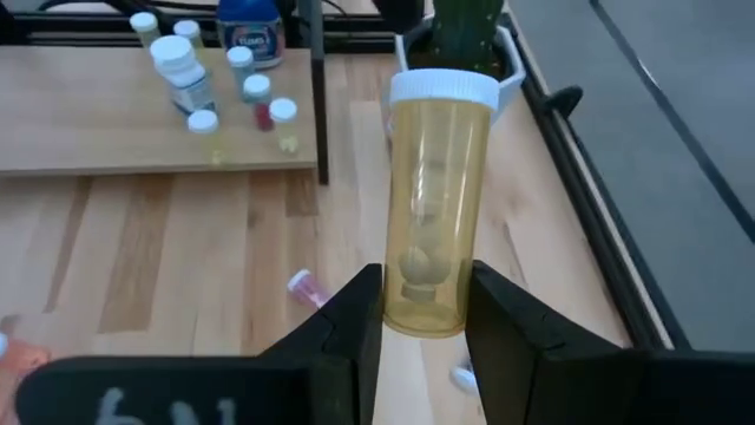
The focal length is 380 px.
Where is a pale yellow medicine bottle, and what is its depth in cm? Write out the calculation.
Position in the image: (444, 99)
Endpoints: (436, 337), (445, 69)
Span in the image = √((445 − 436)² + (337 − 69)²) = 268 px
True span ≈ 6.5 cm
Distance from the camera = focal length × true span / span in the image = 380 × 6.5 / 268 = 9.2 cm
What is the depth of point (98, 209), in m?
0.424
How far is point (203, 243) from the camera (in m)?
0.416
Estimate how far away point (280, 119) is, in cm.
37.9
